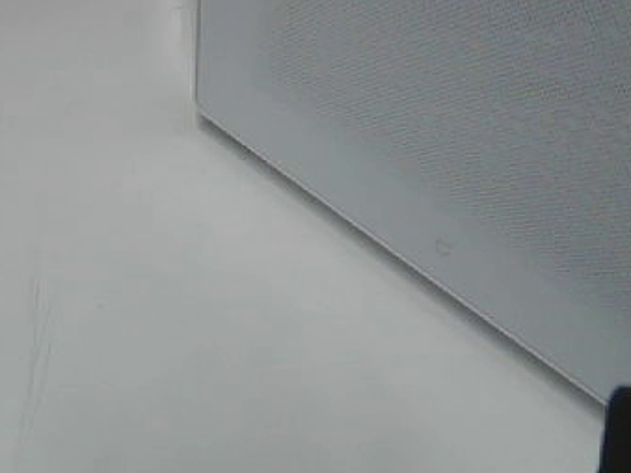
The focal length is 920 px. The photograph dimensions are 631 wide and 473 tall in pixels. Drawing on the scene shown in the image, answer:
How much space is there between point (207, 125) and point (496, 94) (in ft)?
0.690

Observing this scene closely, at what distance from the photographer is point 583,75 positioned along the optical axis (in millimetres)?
335

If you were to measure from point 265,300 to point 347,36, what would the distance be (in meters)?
0.132

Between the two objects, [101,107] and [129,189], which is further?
[101,107]

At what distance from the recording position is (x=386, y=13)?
15.30 inches

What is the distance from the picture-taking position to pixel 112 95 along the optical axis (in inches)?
21.24

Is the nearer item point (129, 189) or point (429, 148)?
point (429, 148)

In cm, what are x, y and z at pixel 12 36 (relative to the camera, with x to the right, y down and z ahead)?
(-19.1, -12.6, 56.9)

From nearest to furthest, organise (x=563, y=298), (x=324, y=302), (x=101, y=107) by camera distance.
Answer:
(x=563, y=298)
(x=324, y=302)
(x=101, y=107)

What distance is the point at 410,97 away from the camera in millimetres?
403

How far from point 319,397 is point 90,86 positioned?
9.77 inches

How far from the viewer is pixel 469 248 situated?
1.403 ft

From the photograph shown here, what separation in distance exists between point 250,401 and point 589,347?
0.148 m

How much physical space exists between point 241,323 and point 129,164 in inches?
4.88

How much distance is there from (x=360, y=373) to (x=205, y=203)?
12.9 centimetres

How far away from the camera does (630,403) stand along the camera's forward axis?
118mm

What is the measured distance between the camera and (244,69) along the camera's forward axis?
48.0cm

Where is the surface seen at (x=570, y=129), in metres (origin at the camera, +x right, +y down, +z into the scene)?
(0.094, -0.040, 0.351)

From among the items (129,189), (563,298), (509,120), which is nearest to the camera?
(509,120)

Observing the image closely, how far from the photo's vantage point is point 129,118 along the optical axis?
1.734 ft

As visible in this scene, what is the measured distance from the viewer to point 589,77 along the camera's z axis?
1.098 feet

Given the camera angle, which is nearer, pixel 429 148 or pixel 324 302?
pixel 429 148

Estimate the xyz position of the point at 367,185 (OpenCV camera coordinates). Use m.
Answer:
(0.026, -0.025, 0.457)
